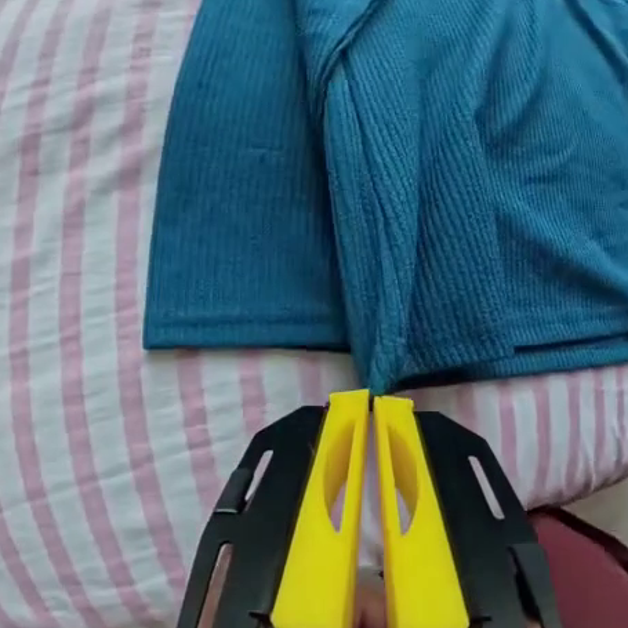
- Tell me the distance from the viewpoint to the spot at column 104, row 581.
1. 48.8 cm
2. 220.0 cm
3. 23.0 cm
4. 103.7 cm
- 3
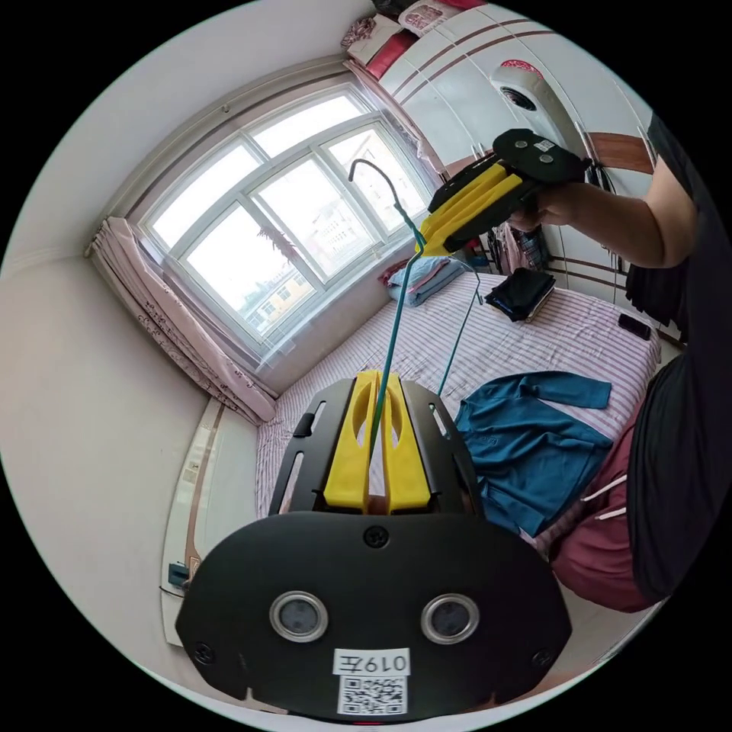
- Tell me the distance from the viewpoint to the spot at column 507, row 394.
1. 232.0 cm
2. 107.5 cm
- 2
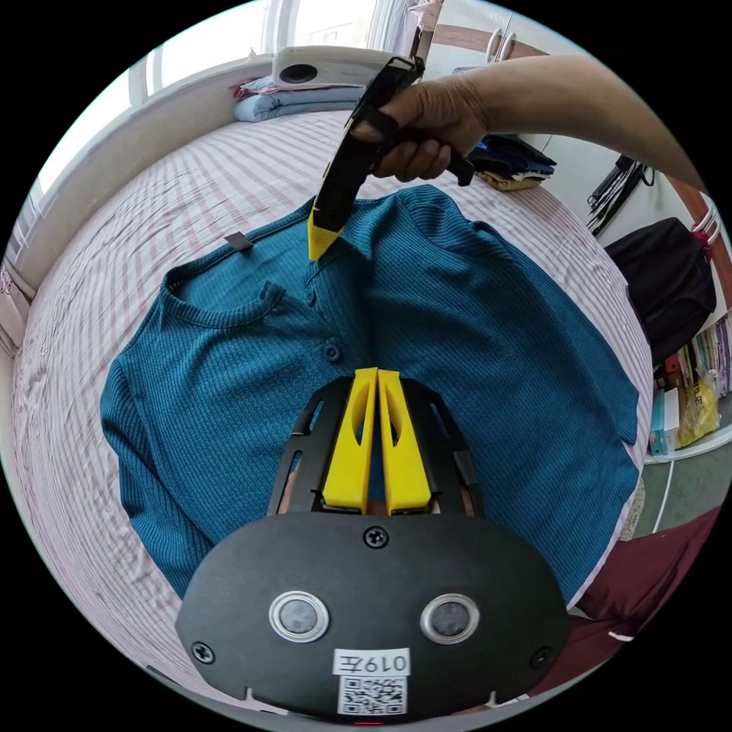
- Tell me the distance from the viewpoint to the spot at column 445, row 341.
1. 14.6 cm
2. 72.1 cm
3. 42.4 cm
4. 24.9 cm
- 4
